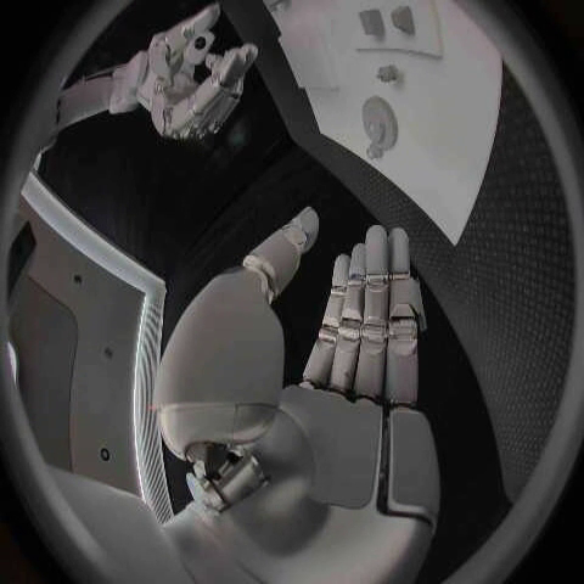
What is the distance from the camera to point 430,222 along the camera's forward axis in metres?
0.182

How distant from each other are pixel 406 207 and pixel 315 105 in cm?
28.4

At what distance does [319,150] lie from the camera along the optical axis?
472mm

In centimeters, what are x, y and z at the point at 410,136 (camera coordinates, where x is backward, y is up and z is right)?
(-13.0, 14.1, 13.2)

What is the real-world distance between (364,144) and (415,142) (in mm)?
123

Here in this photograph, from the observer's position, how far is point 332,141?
0.343 meters

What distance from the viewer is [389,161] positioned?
0.194 metres

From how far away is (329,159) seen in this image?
44.5 centimetres

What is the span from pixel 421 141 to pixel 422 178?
0.040 metres

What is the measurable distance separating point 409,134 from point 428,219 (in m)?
0.100

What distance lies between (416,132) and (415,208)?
4.01 inches

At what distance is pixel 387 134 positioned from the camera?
0.151 metres

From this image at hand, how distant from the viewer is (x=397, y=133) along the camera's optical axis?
0.144 metres

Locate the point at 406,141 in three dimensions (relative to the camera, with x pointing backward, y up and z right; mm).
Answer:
(-140, 143, 133)

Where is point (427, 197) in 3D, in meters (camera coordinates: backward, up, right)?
(-0.160, 0.097, 0.170)

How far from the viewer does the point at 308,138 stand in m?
0.494

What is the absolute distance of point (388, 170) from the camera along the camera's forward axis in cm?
21.0
